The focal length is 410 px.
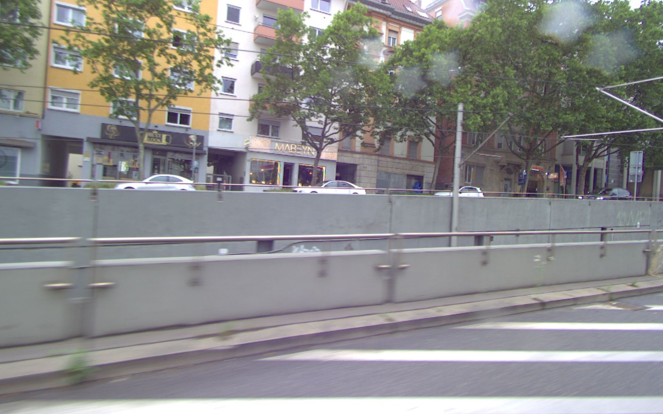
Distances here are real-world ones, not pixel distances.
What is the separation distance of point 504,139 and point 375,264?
39900 mm

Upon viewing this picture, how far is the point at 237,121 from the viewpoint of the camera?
104 ft

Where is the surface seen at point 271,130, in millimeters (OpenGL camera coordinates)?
(-5034, 6121, -33647)

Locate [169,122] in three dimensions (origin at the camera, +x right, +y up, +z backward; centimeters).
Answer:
(-1201, 606, -2944)

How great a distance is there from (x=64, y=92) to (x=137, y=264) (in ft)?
70.8

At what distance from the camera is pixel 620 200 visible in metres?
24.3

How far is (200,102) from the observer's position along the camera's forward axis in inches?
1198

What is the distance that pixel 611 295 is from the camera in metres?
6.96

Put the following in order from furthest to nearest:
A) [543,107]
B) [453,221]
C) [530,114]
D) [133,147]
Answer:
[543,107] → [530,114] → [133,147] → [453,221]

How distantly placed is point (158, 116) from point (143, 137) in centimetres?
187

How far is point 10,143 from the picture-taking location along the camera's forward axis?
2497 centimetres

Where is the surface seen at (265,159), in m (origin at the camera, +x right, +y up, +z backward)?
(-6.18, 4.24, -37.57)

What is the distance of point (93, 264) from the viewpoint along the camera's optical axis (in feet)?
35.1

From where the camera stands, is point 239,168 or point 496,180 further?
point 496,180

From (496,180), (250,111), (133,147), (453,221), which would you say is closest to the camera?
(453,221)

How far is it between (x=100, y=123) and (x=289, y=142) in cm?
1404

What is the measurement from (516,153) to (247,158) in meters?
25.8

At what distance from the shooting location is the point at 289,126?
3383 cm

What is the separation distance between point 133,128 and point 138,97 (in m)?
2.15

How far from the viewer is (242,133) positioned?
105 feet

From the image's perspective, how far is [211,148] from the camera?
116 feet

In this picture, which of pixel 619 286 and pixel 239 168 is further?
pixel 239 168

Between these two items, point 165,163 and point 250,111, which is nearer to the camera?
point 250,111
